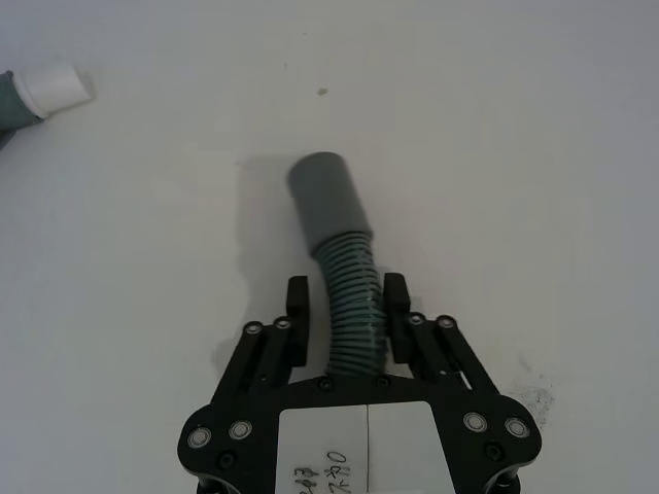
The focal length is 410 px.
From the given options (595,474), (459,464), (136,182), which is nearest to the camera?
(459,464)

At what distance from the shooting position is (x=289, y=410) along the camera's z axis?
0.353ft

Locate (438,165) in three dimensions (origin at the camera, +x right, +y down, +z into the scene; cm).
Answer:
(4.8, -3.7, 18.1)

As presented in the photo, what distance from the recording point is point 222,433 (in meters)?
0.102

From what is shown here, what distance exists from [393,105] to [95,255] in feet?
0.486

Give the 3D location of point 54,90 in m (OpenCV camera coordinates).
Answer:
(-0.128, -0.072, 0.184)

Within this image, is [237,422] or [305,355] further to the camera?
[305,355]

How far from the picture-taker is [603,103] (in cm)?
19.3

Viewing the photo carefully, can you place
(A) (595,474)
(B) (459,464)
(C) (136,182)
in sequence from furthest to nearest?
(C) (136,182)
(A) (595,474)
(B) (459,464)

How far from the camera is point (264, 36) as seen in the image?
0.682 feet

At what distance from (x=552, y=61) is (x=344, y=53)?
0.105m

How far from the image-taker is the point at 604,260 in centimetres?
16.5

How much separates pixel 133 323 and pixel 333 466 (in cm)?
10.2

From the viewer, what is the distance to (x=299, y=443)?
99 millimetres

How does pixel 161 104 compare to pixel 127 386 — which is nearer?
pixel 127 386

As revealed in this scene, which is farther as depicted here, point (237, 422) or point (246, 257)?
point (246, 257)

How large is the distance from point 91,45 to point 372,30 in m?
0.145

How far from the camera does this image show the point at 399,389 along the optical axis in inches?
4.47

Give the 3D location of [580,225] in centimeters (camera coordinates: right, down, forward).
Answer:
(10.5, -0.9, 17.0)

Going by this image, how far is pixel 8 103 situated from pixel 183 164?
0.267ft

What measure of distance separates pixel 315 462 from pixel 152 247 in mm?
113

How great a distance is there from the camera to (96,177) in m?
0.179

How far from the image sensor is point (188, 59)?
20.3 centimetres
